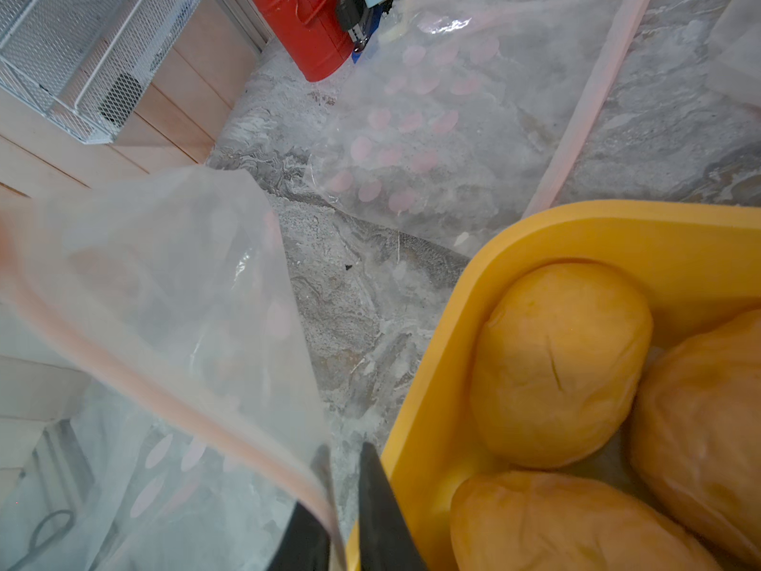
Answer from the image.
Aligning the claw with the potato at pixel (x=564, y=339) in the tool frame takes 0.084 metres right and 0.014 metres up.
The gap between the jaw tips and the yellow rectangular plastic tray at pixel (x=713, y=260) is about 0.148 metres.
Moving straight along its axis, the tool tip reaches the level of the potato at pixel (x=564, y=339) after 0.040 metres.
